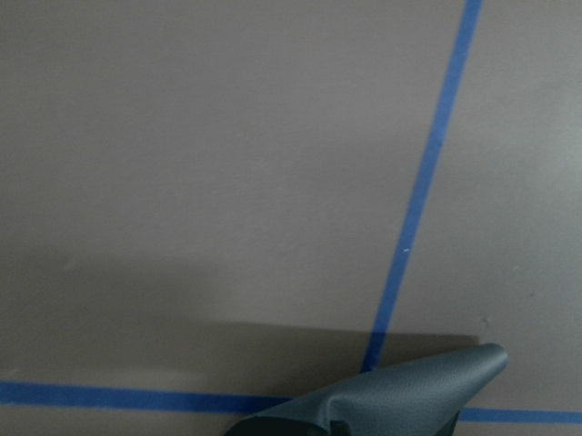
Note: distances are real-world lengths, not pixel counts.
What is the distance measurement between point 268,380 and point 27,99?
173 mm

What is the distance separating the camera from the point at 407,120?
22.4 centimetres

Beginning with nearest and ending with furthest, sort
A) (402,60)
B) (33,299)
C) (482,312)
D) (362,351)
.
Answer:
(33,299) → (402,60) → (362,351) → (482,312)

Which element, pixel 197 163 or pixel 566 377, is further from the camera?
pixel 566 377

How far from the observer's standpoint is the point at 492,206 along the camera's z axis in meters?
0.256

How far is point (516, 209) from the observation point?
0.263 meters

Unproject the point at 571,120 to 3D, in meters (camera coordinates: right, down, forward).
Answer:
(0.177, -0.062, 0.264)

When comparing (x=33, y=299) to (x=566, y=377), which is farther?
(x=566, y=377)

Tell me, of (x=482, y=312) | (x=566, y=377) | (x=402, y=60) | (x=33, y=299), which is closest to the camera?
(x=33, y=299)

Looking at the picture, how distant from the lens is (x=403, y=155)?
22.7 centimetres

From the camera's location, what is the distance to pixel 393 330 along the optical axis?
0.247 meters

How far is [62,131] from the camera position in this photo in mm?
175

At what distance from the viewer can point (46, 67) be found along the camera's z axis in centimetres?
16.9

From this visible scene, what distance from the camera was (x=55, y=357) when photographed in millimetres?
188

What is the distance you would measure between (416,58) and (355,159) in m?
0.062

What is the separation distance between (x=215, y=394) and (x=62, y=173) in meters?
0.129

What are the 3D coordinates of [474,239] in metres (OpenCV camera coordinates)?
(0.112, 0.013, 0.256)

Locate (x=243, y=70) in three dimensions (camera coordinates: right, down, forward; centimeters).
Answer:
(-2.1, -6.7, 19.2)

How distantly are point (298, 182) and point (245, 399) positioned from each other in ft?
0.385

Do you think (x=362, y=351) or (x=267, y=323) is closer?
(x=267, y=323)

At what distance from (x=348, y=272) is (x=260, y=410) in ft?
0.286

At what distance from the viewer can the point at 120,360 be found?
19.7cm

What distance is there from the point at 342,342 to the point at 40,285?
153 millimetres
